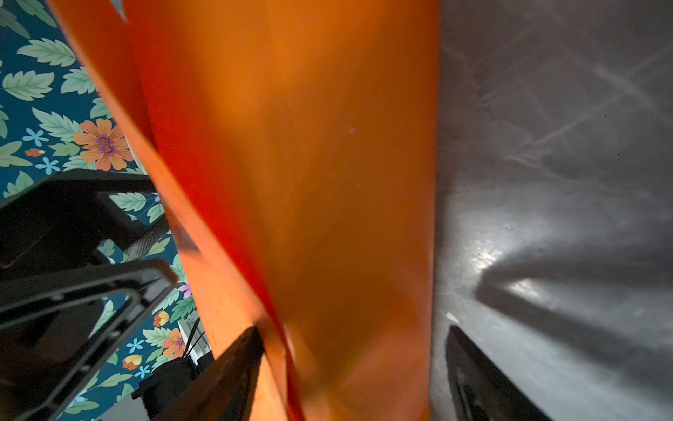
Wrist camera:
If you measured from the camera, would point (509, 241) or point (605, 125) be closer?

Point (605, 125)

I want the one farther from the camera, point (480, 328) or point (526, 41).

Point (480, 328)

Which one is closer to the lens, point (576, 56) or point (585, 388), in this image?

Point (576, 56)

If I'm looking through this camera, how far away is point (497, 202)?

0.084 m

